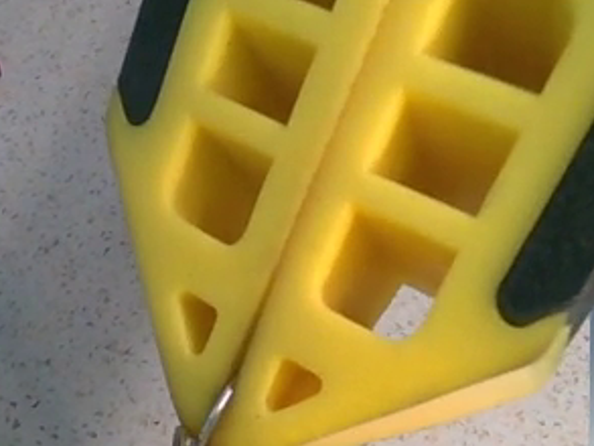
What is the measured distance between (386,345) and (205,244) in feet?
0.068

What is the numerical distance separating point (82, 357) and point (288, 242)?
0.287 m

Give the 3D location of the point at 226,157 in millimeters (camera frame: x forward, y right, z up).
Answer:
(83, -8, 7)

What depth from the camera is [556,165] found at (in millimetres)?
66

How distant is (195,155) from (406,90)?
0.023 m

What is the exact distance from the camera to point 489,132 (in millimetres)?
70

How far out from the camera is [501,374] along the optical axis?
68mm

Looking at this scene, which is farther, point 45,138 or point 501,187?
point 45,138

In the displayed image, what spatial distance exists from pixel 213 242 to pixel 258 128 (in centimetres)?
1.2

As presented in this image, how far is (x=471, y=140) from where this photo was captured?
7.3 cm

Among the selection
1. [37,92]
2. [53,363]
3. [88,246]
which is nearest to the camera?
[53,363]

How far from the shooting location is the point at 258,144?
7.7 cm

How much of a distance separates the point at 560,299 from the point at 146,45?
0.153 feet

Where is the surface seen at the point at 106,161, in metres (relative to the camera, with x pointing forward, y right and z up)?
(0.416, -0.102, 0.033)

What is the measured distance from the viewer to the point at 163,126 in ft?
0.266

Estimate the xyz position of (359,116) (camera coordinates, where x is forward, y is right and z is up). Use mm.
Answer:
(73, 5, 9)

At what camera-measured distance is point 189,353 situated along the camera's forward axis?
81 millimetres

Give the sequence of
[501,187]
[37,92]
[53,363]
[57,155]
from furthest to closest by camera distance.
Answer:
[37,92] → [57,155] → [53,363] → [501,187]

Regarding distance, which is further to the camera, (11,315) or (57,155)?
(57,155)

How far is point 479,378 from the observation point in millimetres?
69

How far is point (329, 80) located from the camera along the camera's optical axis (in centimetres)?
7.3
